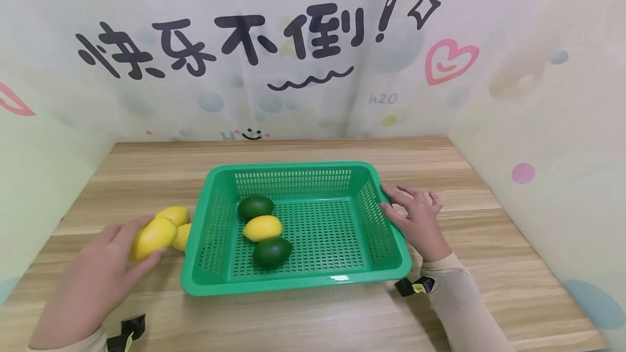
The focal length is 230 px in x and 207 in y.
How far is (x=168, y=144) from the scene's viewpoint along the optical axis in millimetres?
677

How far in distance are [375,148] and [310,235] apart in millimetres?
382

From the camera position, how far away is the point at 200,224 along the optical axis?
388 millimetres

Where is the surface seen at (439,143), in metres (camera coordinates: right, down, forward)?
(0.408, -0.115, 0.756)

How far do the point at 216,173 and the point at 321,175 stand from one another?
23.1 cm

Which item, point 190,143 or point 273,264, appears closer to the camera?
point 273,264

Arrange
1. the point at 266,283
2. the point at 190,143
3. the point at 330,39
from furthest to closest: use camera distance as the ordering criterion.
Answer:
the point at 190,143 > the point at 330,39 > the point at 266,283

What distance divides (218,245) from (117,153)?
0.47m

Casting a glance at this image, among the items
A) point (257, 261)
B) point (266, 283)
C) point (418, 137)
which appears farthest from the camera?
point (418, 137)

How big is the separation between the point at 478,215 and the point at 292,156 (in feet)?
1.65

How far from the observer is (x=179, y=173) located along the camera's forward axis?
1.968 ft

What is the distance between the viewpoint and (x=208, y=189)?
1.439ft

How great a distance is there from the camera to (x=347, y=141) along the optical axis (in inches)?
29.17

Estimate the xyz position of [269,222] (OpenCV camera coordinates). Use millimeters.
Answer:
(-87, 102, 457)

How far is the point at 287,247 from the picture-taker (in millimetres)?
437

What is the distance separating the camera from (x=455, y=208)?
0.58 m

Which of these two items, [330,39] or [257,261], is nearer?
[257,261]

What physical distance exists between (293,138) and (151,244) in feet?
1.56

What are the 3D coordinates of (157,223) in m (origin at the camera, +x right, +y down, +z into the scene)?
(-0.242, 0.082, 0.360)

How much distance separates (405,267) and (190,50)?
588mm

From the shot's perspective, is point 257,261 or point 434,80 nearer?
point 257,261

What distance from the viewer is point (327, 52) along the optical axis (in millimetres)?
490

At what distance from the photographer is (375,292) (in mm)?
431
